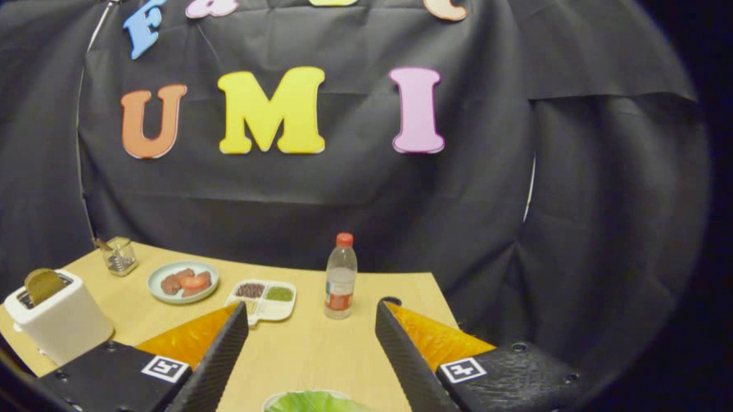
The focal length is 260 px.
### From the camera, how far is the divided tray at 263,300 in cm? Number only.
55.0

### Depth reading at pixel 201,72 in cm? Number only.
65.3

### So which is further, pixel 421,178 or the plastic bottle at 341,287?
pixel 421,178

